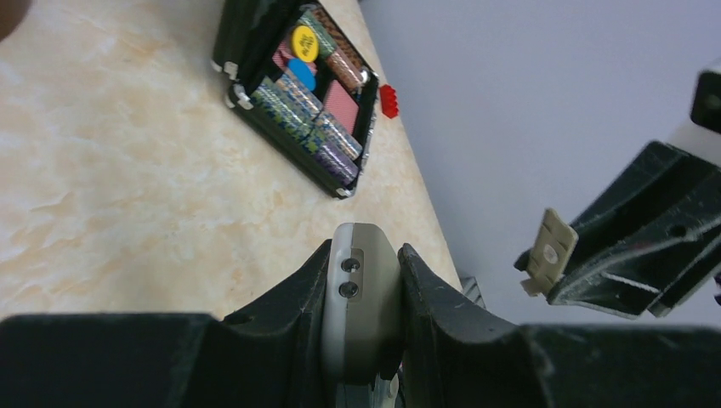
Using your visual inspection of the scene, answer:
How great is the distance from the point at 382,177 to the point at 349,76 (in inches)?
7.20

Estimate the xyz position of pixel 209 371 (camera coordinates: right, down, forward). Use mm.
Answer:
(-17, 18, 38)

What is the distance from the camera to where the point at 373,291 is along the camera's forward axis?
0.319 feet

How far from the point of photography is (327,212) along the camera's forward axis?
0.515 meters

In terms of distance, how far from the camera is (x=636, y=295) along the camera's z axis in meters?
0.232

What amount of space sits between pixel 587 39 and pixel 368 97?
41.2 cm

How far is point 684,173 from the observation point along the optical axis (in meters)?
0.225

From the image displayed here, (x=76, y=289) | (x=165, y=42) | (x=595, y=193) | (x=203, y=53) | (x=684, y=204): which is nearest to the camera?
(x=684, y=204)

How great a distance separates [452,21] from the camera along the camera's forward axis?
783 millimetres

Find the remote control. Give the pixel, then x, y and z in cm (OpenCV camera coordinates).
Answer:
[360, 289], at (-0.1, 2.3, 9.7)

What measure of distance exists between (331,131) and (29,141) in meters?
0.316

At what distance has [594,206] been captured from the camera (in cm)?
23.3

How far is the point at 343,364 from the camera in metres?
0.089

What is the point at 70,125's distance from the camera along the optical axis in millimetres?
292

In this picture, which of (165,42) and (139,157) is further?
(165,42)

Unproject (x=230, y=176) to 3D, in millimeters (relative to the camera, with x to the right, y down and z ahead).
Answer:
(-149, -30, 403)

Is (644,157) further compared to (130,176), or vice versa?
(130,176)

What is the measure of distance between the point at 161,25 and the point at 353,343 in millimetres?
433
